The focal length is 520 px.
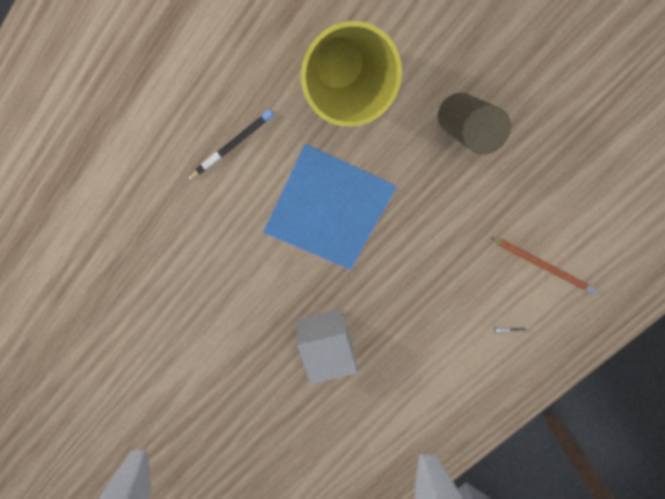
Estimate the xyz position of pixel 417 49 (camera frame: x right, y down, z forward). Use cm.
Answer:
(7.3, -17.3, 45.9)

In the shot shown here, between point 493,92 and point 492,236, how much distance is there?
0.462 feet

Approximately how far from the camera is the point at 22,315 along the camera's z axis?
0.536 m

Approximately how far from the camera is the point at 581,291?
22.43 inches

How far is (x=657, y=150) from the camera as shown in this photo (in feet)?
1.681

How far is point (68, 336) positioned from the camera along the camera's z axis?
0.550 meters

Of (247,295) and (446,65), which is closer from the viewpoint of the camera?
(446,65)

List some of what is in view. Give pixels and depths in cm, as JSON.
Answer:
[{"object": "pen", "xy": [545, 265], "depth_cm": 54.6}, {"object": "cube", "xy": [326, 347], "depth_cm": 51.8}, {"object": "cup", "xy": [351, 74], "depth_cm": 45.9}, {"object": "cylinder", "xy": [474, 122], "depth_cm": 41.0}, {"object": "tile", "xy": [329, 207], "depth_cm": 50.9}, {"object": "pencil", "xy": [233, 143], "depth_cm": 47.3}]

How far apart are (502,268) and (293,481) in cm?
36.7

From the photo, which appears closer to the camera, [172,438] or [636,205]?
[636,205]

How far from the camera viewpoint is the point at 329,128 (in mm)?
481

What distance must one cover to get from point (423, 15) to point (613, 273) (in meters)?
0.329

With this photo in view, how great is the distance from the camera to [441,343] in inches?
23.03

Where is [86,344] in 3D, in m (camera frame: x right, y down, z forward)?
(-0.269, 0.104, 0.556)

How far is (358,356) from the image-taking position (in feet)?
1.921

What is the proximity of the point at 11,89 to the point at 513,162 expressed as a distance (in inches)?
18.20

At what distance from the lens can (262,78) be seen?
18.06 inches
